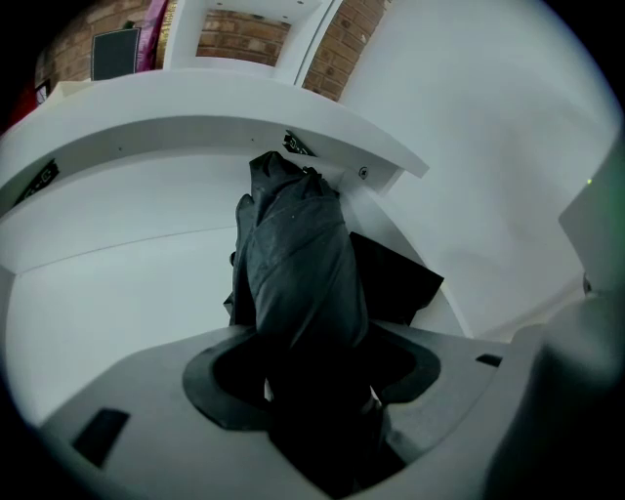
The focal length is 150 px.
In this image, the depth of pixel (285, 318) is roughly 8.0 centimeters.
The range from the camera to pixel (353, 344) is 8.0 centimeters.
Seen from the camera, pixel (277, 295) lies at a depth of 8.2 centimeters.
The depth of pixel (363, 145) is 7.0 centimeters.
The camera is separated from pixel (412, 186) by 38.2 centimeters.
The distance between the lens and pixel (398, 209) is 43.5 centimeters.
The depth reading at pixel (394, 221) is 11.9 centimeters.
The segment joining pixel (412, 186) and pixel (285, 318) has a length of 49.4 centimeters.
